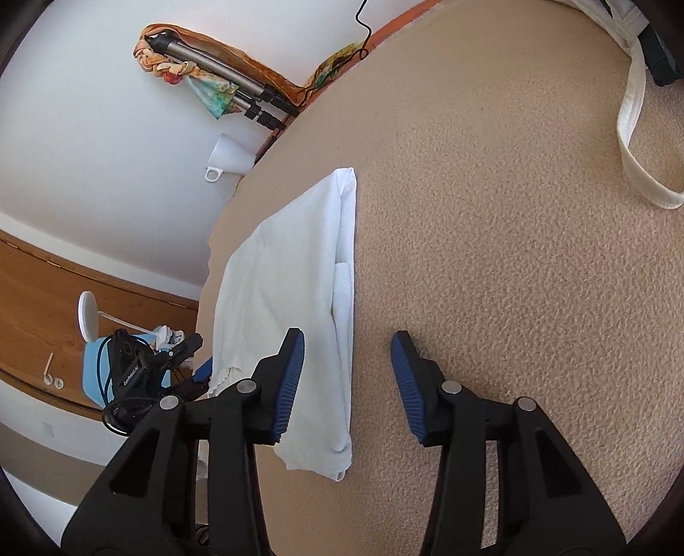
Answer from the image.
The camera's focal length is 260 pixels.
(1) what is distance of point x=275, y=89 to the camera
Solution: About 34.5cm.
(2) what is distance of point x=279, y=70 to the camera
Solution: About 34.6cm.
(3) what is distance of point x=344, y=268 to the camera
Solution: About 15.7cm.
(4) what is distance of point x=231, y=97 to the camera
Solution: About 34.0cm.
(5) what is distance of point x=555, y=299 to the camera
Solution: About 7.6cm.
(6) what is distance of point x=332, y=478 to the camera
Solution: About 11.3cm.
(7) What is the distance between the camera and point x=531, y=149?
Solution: Depth: 9.2cm.
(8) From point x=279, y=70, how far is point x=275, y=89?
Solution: roughly 4.7cm
